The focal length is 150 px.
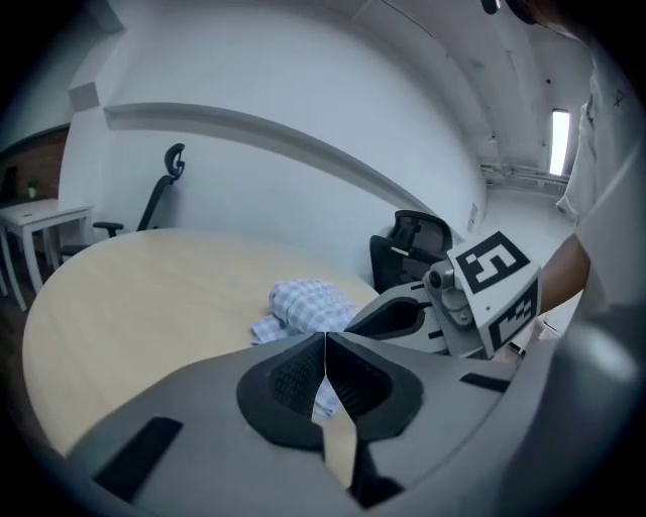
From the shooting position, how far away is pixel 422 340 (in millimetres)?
114

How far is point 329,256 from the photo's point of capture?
1.42 m

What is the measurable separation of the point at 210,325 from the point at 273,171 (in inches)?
43.71

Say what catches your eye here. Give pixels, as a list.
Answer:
- blue-and-white checked pants [309,302]

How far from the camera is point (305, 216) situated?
1.21 meters

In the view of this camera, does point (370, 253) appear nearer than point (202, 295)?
No

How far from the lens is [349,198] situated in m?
1.30

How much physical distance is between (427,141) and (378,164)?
86.4cm

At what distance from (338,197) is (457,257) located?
125.0 cm

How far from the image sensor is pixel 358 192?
51.77 inches

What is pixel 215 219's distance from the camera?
0.94 m

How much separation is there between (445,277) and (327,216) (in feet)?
4.01

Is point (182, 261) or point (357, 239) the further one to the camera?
point (357, 239)

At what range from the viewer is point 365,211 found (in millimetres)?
1411

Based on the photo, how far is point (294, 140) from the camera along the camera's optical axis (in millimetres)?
967

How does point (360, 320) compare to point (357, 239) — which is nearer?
point (360, 320)

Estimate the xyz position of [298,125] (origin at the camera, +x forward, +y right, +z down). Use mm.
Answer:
(828, -173, -894)

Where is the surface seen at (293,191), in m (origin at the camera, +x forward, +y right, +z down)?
(1.102, -0.236, -0.514)
